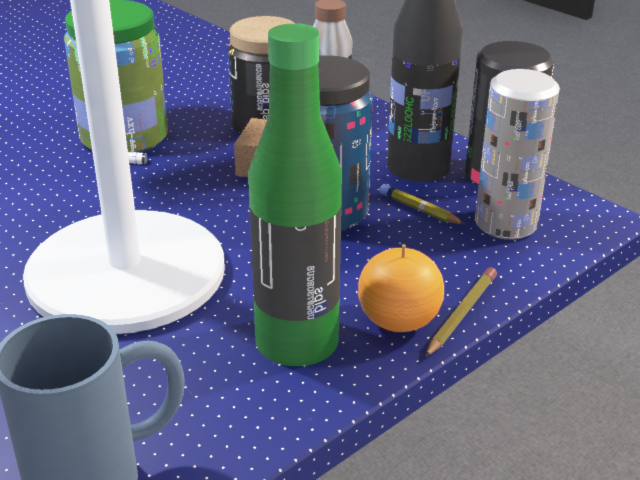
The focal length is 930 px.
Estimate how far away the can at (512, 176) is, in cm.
76.0
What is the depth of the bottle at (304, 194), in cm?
58.6
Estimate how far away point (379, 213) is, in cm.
81.6
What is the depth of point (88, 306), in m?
0.680
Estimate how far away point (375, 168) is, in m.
0.883
